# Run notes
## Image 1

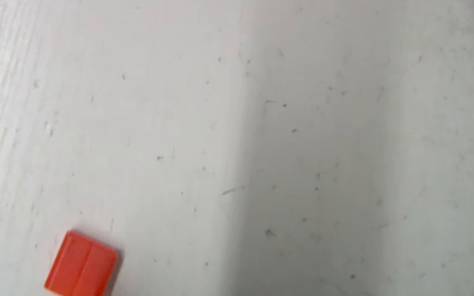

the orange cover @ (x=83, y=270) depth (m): 0.11
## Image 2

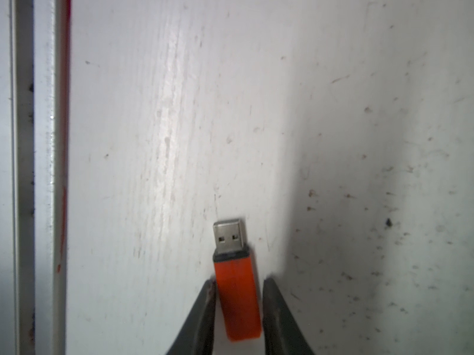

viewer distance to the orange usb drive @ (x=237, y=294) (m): 0.09
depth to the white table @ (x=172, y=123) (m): 0.09
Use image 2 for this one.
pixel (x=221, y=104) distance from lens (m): 0.09
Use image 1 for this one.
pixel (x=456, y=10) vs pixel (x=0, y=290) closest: pixel (x=0, y=290)
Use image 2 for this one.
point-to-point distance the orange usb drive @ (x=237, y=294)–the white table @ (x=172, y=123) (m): 0.08
